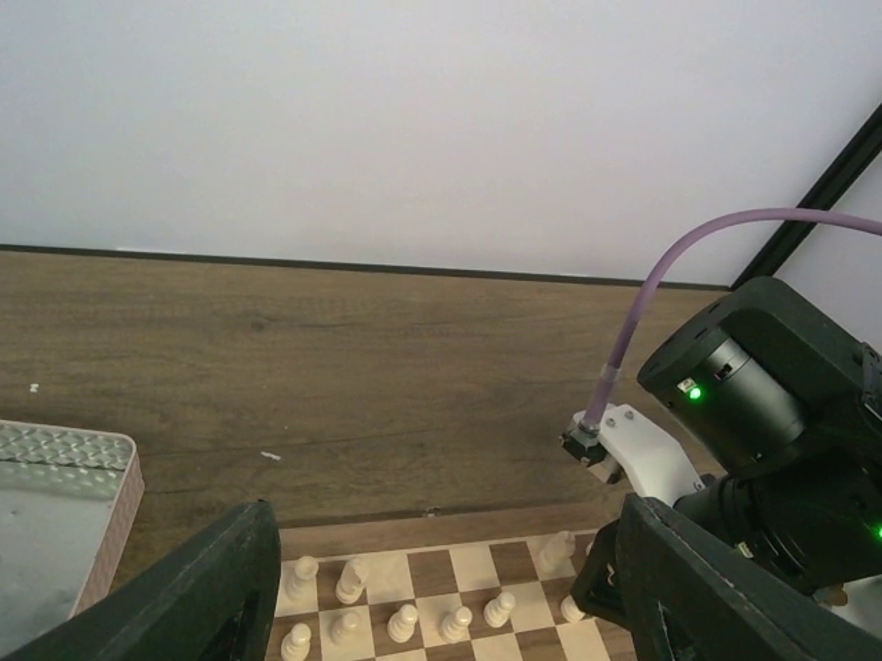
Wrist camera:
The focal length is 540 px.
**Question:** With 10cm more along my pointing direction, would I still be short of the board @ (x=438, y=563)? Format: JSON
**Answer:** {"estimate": true}

